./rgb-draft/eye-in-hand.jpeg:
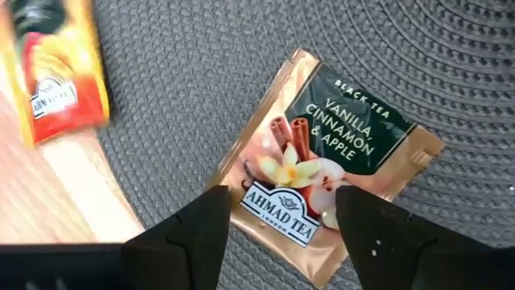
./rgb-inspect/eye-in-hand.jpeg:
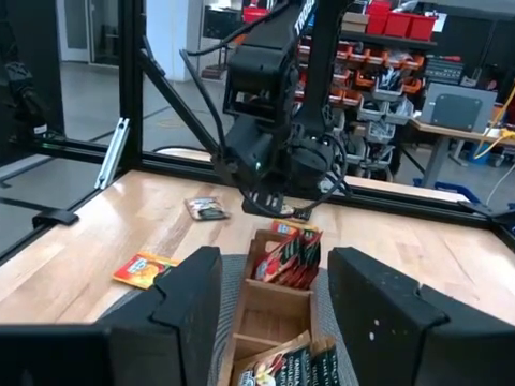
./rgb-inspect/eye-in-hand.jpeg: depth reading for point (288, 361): 26.1 cm
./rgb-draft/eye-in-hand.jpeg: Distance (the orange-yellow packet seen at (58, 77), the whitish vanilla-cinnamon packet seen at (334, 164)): 14.0 cm
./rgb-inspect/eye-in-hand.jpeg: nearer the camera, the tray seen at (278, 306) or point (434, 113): the tray seen at (278, 306)
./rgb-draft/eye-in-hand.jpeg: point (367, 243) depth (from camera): 8.1 cm
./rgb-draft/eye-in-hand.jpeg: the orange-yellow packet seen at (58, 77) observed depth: 13.0 cm
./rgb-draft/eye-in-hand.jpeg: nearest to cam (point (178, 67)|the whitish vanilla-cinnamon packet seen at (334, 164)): the whitish vanilla-cinnamon packet seen at (334, 164)
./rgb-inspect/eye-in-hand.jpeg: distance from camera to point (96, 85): 436.0 cm
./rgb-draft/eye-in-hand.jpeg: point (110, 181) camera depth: 14.2 cm
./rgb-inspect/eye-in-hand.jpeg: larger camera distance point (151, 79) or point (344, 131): point (344, 131)
